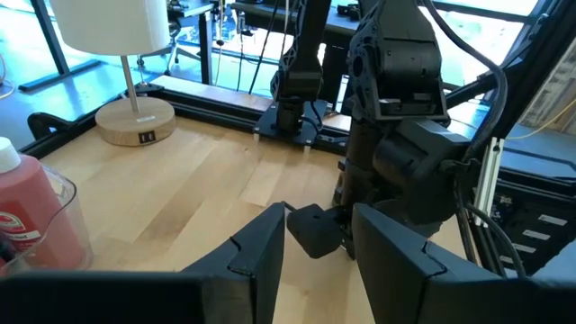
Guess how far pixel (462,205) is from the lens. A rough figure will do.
roughly 229 mm
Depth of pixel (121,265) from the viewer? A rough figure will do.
roughly 350 mm
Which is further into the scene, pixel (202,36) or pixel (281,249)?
pixel (202,36)
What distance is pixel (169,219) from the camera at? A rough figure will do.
roughly 414 mm
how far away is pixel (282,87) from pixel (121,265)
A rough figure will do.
roughly 366 mm
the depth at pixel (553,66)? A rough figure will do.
roughly 404 mm
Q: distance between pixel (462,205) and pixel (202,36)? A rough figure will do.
roughly 2132 mm
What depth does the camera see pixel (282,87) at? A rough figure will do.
roughly 522 mm
